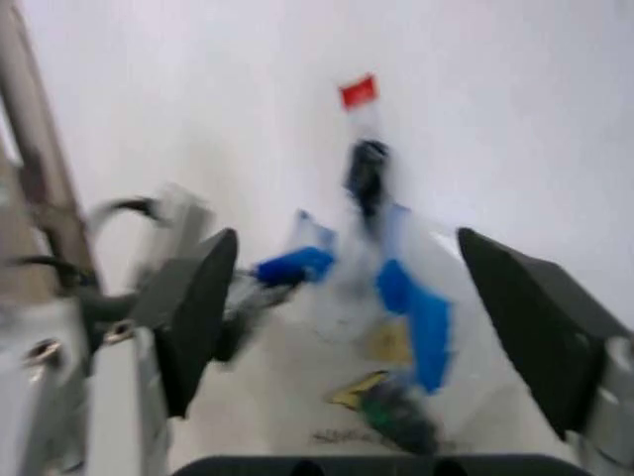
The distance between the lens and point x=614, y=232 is 13in.
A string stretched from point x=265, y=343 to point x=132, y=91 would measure 18in.
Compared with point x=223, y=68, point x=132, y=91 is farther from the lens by 4in.
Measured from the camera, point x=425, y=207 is 17in away.
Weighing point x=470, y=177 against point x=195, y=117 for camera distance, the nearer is point x=470, y=177.
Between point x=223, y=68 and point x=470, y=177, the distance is 16in.
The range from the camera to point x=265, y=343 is 24in.
